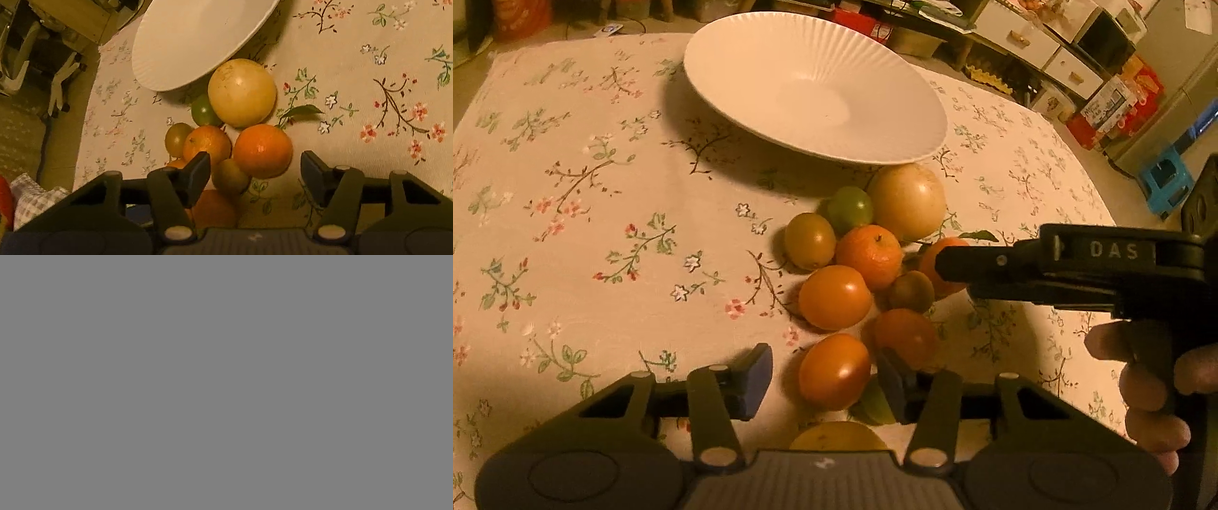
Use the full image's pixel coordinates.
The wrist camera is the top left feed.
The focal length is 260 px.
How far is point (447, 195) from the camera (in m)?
0.106
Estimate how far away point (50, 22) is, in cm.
124.3
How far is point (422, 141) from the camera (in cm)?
12.6
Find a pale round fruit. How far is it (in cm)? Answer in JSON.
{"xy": [242, 91], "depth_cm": 17.5}
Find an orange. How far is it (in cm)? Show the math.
Pixel: (263, 151)
Endpoints: (235, 142), (291, 161)
Size in the image = sqrt((291 - 235)^2 + (161 - 142)^2) = 59 px
Physical size ≈ 3.8 cm
Distance from the camera = focal length * physical size / size in the image = 260 * 3.8 / 59 = 16.7 cm
